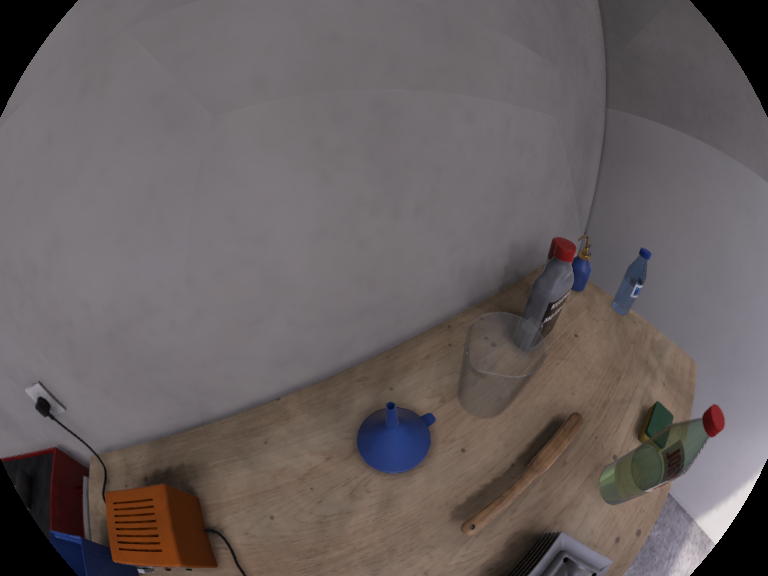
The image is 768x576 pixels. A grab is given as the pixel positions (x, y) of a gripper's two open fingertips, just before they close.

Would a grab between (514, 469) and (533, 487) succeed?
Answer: Yes

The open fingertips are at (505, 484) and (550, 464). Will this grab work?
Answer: No

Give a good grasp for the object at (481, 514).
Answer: [[517, 463], [537, 483]]

